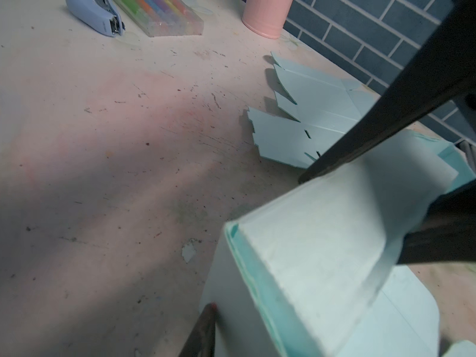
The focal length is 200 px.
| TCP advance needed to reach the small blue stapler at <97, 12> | 25.4cm |
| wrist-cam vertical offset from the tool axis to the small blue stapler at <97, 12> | 16.4cm up |
